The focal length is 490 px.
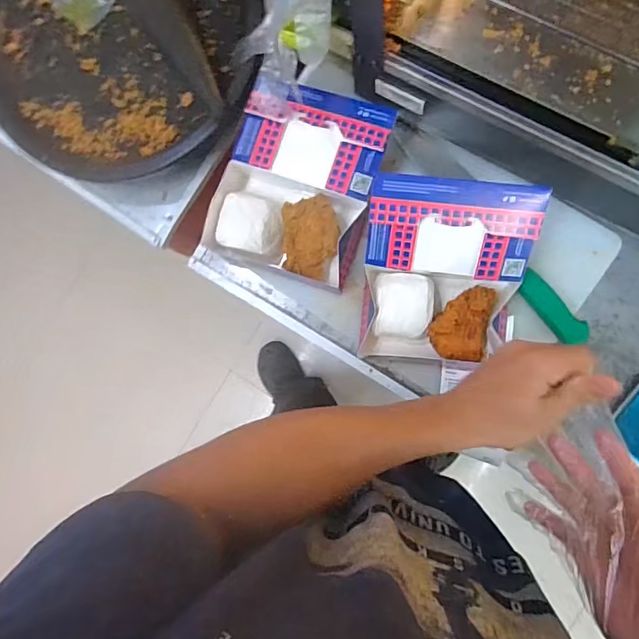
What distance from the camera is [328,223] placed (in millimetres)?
586

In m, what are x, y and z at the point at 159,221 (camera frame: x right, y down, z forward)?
(-0.215, -0.131, 0.654)

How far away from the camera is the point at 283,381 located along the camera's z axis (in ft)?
4.84

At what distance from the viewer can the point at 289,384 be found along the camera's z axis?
1.47 metres

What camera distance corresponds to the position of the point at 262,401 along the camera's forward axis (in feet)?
4.89

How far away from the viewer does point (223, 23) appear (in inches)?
24.08

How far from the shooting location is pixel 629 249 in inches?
23.13

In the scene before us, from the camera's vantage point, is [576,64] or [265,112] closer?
[576,64]

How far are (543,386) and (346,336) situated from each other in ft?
0.93

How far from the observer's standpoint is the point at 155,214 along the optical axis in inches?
26.00

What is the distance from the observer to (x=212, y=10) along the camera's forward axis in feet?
1.99

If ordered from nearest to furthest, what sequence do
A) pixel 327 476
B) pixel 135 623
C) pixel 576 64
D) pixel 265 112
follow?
pixel 135 623 < pixel 327 476 < pixel 576 64 < pixel 265 112

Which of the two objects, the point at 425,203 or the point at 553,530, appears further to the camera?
the point at 425,203

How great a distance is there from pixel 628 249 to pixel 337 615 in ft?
1.79

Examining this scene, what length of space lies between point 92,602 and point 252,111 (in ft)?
1.67

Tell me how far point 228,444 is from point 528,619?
0.27 m

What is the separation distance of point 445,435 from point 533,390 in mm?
76

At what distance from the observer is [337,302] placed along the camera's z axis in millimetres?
624

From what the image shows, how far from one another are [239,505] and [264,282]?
33.3 cm

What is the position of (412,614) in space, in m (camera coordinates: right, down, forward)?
(0.056, 0.178, 0.295)

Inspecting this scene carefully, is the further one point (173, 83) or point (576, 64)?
point (173, 83)

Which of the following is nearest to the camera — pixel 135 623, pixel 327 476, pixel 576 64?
pixel 135 623

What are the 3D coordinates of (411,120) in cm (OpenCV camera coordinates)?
(11.5, -24.8, 60.8)
